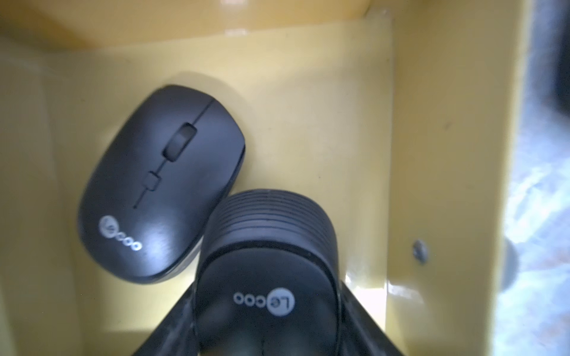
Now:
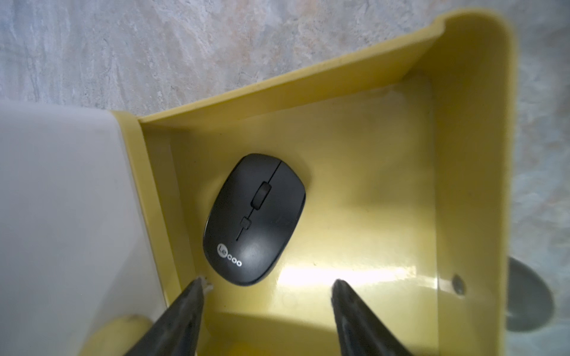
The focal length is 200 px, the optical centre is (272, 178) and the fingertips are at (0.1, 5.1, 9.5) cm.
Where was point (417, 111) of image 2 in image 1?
[375, 60]
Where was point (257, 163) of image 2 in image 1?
[179, 98]
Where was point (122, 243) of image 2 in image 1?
out of view
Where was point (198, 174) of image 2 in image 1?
[86, 120]
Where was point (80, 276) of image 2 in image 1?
out of view
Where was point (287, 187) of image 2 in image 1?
[220, 135]
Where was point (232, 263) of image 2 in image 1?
[123, 246]
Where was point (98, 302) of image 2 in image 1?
out of view
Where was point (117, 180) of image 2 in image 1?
out of view
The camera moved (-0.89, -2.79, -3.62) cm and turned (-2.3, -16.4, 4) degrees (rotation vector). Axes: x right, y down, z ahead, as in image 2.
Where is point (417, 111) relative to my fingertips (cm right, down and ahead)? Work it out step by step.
In image 1: (375, 60)
Lens distortion: small
Corrected for the turn = (375, 60) rotated by (2.3, 16.4, -4) degrees = (456, 9)
Parallax in y = 9 - 111 = -102 px
Pixels from centre = 9 - 178 = -169 px
Depth = (focal length · move down - pixels from centre · move ahead) / parallax = (200 · (-2.79) - (-169) · (-3.62)) / (-102) = (-558 - 611.78) / (-102) = -1169.78 / (-102) = 11.5 cm
Right of the camera ≈ 8.4 cm
Down from the camera ≈ -3.6 cm
Offset = (right, down, depth) - fingertips = (8.4, -3.6, 11.5) - (0.1, 5.1, 9.5) = (8.3, -8.7, 2.0) cm
Between the fingers? no
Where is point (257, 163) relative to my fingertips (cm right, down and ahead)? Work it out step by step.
In image 1: (179, 98)
Lens distortion: small
Corrected for the turn = (179, 98) rotated by (2.3, 16.4, -4) degrees = (236, 100)
Parallax in y = 100 - 163 = -63 px
Pixels from centre = 100 - 178 = -78 px
Depth = (focal length · move down - pixels from centre · move ahead) / parallax = (200 · (-2.79) - (-78) · (-3.62)) / (-63) = (-558 - 282.36) / (-63) = -840.36 / (-63) = 13.3 cm
Right of the camera = (x - centre x) · depth / focal length = (257 - 272) · 13.3 / 200 = -1.0 cm
Down from the camera = (y - centre y) · depth / focal length = (163 - 178) · 13.3 / 200 = -1.0 cm
Offset = (right, down, depth) - fingertips = (-1.0, -1.0, 13.3) - (0.1, 5.1, 9.5) = (-1.1, -6.1, 3.8) cm
Between the fingers? no
